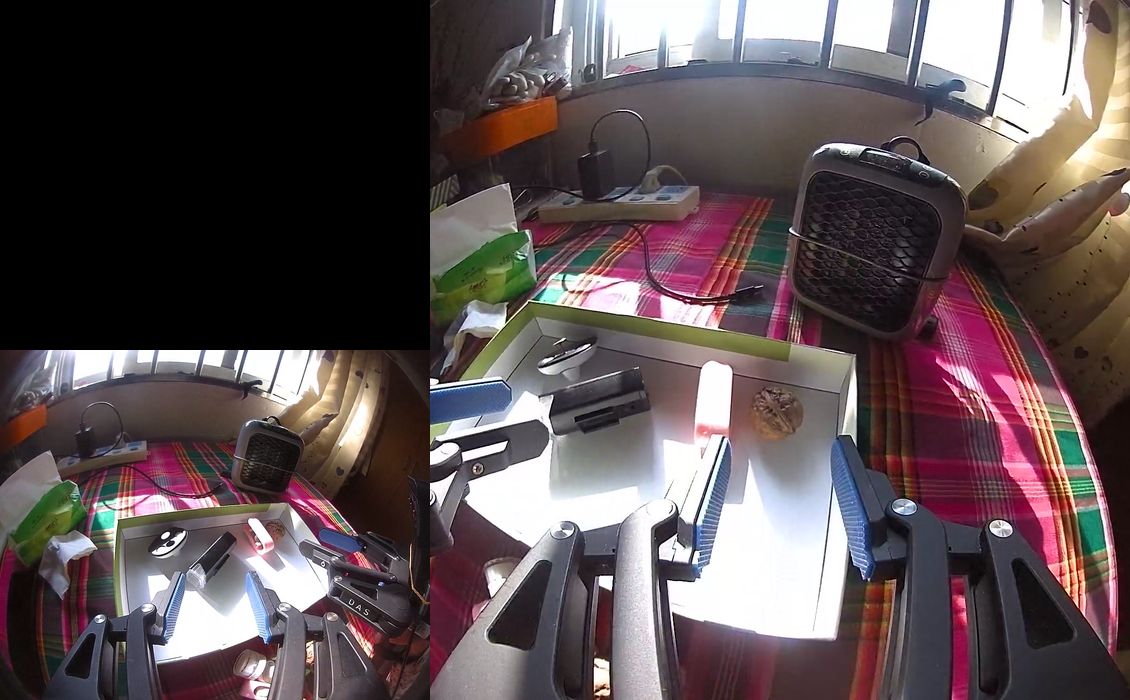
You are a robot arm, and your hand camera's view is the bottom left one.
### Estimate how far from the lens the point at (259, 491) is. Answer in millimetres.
296

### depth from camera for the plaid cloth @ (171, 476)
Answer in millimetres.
295

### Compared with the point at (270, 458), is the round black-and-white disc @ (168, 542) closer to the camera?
yes

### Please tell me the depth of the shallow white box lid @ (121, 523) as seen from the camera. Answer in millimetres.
165

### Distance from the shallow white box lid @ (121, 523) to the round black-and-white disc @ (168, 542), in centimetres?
5.9

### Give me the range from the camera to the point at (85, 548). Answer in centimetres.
14.0

